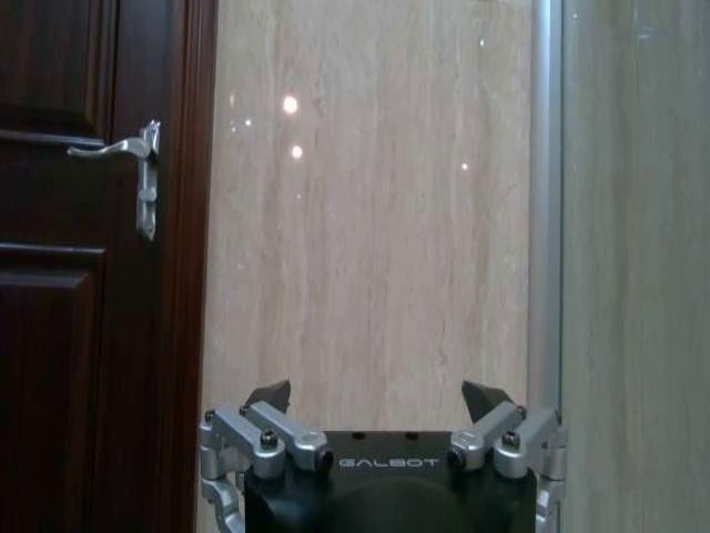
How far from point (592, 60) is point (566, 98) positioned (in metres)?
0.104

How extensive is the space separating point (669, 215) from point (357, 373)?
0.561 metres

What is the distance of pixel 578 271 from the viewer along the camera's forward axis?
22.05 inches

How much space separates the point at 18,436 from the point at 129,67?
450 mm

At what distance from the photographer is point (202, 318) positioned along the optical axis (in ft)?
1.543

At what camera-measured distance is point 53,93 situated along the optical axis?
553mm

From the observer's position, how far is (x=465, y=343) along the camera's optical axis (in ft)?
1.758

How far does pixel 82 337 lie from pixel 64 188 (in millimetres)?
173

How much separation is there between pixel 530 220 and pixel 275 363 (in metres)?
0.413

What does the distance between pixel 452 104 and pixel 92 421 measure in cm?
65.7

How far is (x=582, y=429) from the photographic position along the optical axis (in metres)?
0.555

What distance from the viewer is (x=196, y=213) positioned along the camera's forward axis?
0.471 m

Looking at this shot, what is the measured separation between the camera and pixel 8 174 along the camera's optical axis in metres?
0.540

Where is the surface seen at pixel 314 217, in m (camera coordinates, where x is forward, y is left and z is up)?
(0.511, 0.063, 0.060)

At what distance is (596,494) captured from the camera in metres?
0.554

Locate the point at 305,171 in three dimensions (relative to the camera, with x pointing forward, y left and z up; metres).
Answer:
(0.512, 0.076, 0.108)

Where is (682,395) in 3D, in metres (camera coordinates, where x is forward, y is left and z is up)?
(0.591, -0.530, -0.150)

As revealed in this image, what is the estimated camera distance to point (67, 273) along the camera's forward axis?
1.796 ft
